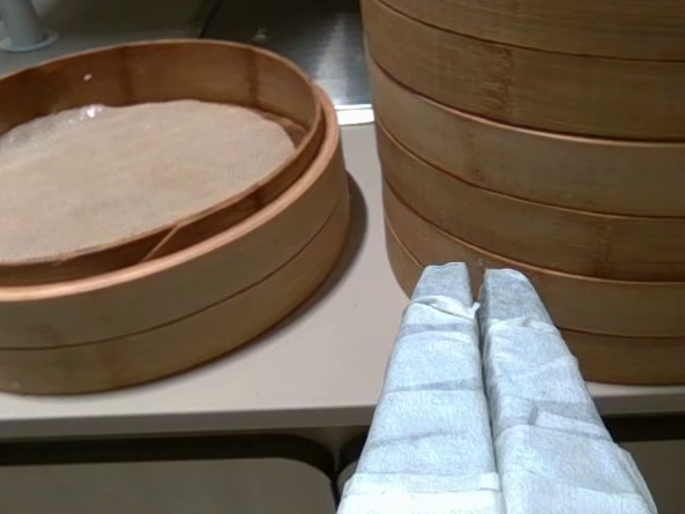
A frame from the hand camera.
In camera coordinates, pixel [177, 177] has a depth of 474 mm.
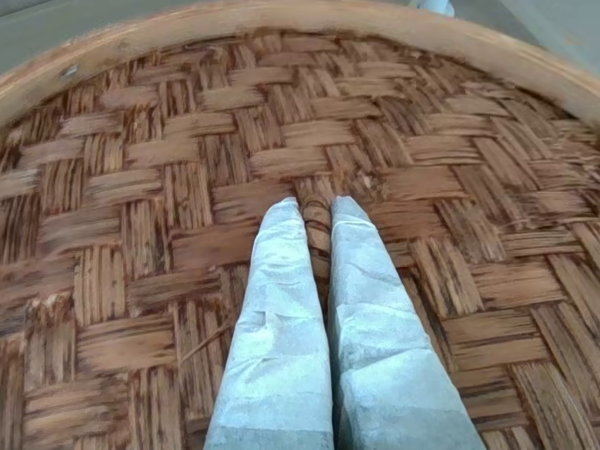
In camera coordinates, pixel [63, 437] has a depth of 109 mm.
